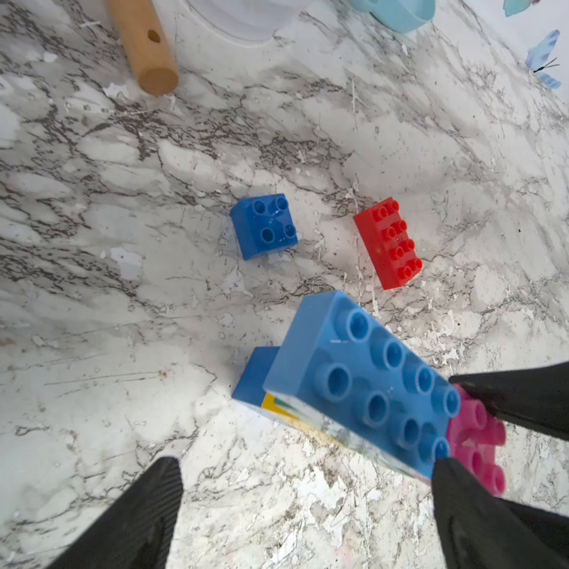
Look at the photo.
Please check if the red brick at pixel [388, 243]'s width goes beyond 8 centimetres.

no

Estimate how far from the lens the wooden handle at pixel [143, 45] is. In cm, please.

about 16.4 centimetres

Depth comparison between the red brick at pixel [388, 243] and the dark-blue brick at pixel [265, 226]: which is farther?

the red brick

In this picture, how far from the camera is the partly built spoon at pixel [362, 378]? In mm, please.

about 90 millimetres

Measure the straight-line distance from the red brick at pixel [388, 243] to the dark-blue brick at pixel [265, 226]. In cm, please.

about 11.1 centimetres

